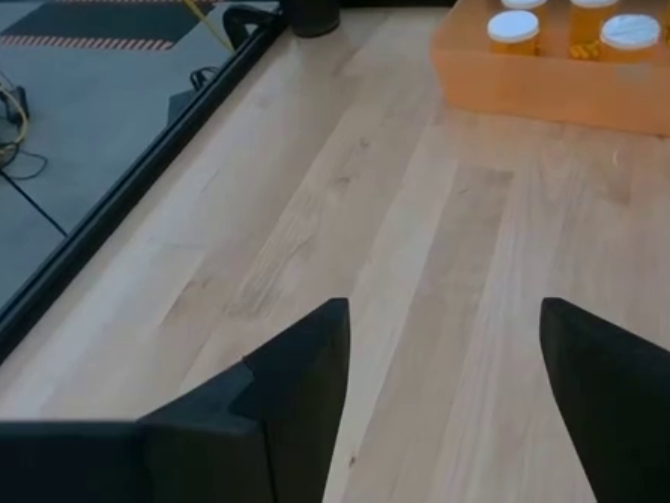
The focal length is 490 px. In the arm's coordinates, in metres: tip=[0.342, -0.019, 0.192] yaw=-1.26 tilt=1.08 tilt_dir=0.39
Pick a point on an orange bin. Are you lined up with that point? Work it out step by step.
Orange bin: pixel (664, 96)
Where the gripper would land, going straight down: below the picture
Offset right in the picture ≈ 0.175 m
Offset up in the picture ≈ 0.278 m
Picture right, in the arm's axes = (cos(yaw), sin(yaw)) = (cos(-1.26), sin(-1.26)) = (0.306, -0.952)
Picture up, in the arm's axes = (-sin(yaw), cos(yaw)) = (0.952, 0.306)
Move = offset right × picture right + offset up × picture up = 0.175 × (0.306, -0.952) + 0.278 × (0.952, 0.306) = (0.318, -0.082) m
New position = tip + move = (0.342, -0.019) + (0.318, -0.082) = (0.660, -0.101) m
Length of the move = √(0.318² + (-0.082)²) = 0.328 m
Lined up (within 0.02 m)? 0.328 ≥ 0.02, so no
